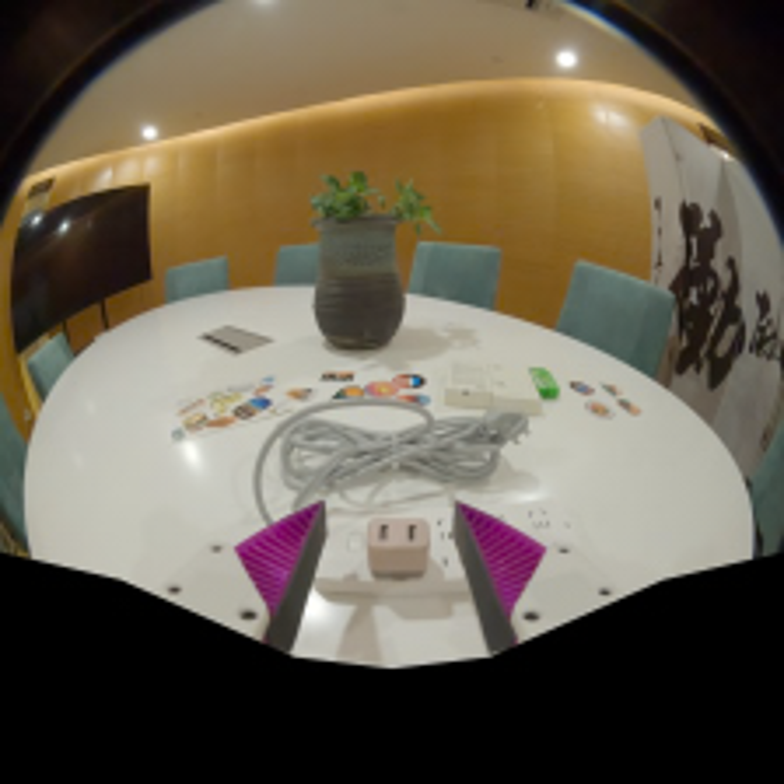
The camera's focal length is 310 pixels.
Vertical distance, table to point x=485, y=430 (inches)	2.4
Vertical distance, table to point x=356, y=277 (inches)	6.3
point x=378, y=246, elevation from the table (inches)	8.6
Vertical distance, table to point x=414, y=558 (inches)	2.2
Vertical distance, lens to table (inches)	9.4
